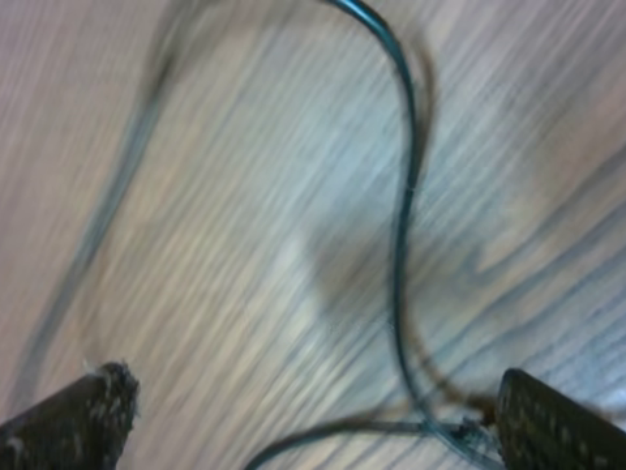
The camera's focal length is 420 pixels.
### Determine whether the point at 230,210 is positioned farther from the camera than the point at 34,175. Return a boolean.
False

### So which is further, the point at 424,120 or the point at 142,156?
The point at 142,156.

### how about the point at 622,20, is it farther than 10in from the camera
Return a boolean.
False

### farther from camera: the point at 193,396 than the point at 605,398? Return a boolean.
True

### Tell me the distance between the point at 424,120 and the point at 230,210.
3.6in.

